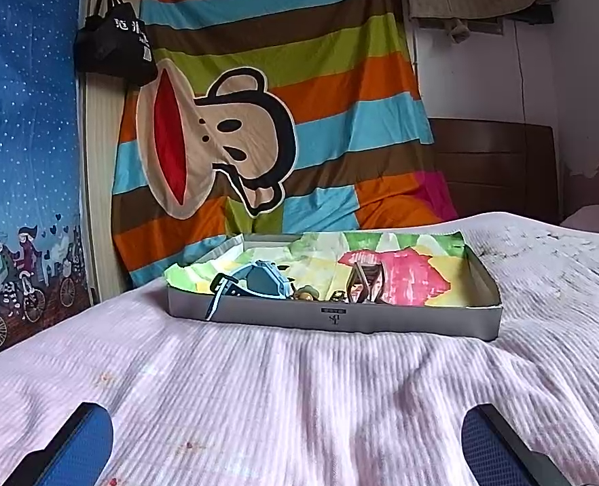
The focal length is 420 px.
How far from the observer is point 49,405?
0.228 metres

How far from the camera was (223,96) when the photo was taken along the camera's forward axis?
5.602ft

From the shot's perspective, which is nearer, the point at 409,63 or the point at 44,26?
the point at 44,26

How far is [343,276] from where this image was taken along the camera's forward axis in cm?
54.3

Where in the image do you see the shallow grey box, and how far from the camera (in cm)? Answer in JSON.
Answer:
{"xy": [335, 316], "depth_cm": 38.5}

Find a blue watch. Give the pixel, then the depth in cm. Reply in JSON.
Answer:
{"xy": [257, 281], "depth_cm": 43.7}

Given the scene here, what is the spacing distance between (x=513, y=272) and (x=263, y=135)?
137.3 centimetres

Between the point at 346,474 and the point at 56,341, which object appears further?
the point at 56,341

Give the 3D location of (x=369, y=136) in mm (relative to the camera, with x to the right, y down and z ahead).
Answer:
(284, -436, 1642)

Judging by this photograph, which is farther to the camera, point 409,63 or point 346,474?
point 409,63

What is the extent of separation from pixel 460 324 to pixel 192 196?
1.273 meters

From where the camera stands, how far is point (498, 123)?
1.717 metres

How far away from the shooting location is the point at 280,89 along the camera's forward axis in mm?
1744

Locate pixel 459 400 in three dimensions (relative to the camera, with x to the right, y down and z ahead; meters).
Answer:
(0.110, 0.104, 0.255)

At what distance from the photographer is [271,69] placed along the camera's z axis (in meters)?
1.741

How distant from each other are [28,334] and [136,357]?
0.874 m

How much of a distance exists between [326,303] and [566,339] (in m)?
0.220

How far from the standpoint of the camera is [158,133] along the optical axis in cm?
156.2

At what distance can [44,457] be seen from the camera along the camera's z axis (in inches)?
2.77
